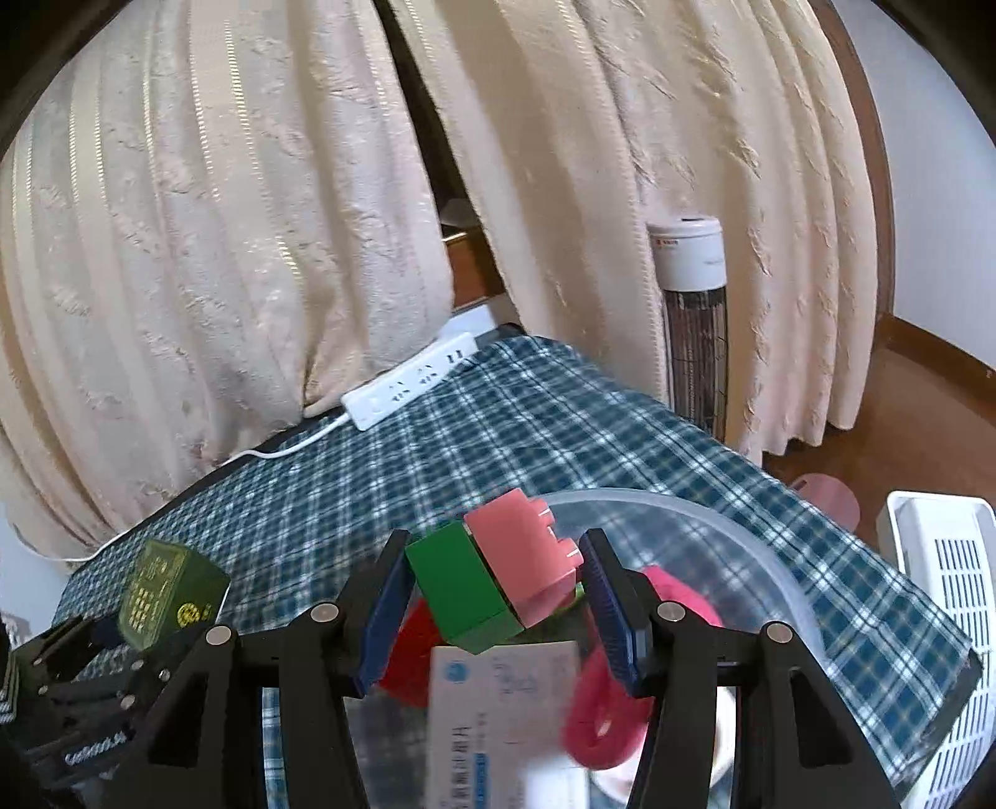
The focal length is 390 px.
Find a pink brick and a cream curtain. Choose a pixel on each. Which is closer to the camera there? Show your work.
Pink brick: pixel (523, 553), depth ≈ 10.1 cm
Cream curtain: pixel (218, 218), depth ≈ 30.9 cm
Compare the depths: 10.1 < 30.9
Closer to the camera: pink brick
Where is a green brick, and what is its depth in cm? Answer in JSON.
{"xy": [459, 588], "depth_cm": 9.6}
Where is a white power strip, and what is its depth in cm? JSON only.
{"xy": [412, 390], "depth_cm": 47.1}
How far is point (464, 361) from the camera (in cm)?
48.6
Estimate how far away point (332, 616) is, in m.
0.073
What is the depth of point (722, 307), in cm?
49.7
